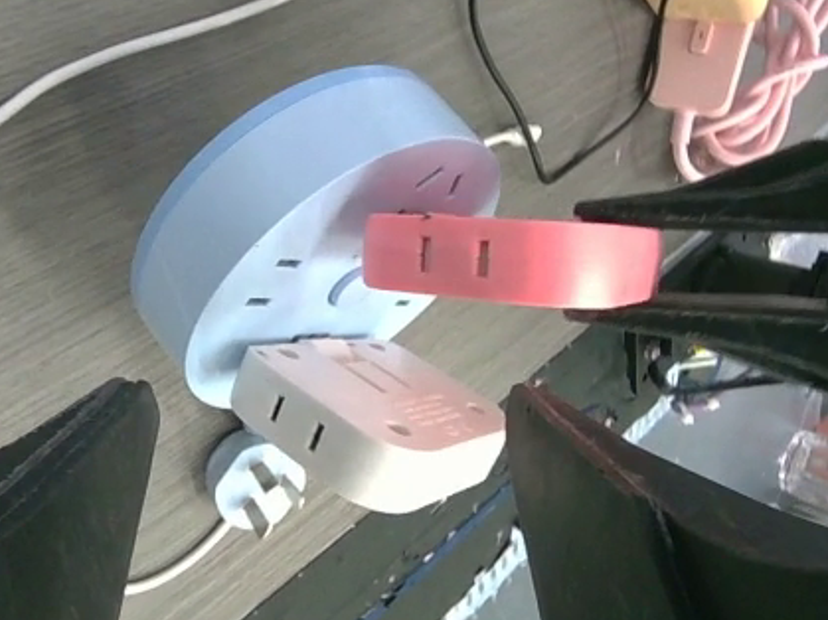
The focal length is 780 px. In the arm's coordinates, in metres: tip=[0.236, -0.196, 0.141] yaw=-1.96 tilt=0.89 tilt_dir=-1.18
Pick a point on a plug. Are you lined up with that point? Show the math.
Plug: at (255, 486)
Spot straight below the gripper: (213, 336)
Offset right in the image ≈ 0.061 m
Offset up in the image ≈ -0.096 m
Image right, in the arm's axes = (cos(yaw), sin(yaw)) = (cos(-1.96), sin(-1.96)) = (-0.379, -0.925)
Image up, in the arm's axes = (-sin(yaw), cos(yaw)) = (0.925, -0.379)
Move = offset right · image right + offset up · image up = 0.061 · (-0.379, -0.925) + (-0.096) · (0.925, -0.379) = (-0.112, -0.020) m
Target = tip + move = (0.236, -0.196) + (-0.112, -0.020) = (0.124, -0.216) m
Length of the move = √((-0.112)² + (-0.020)²) = 0.114 m
Lined up (within 0.02 m)? 0.114 ≥ 0.02, so no
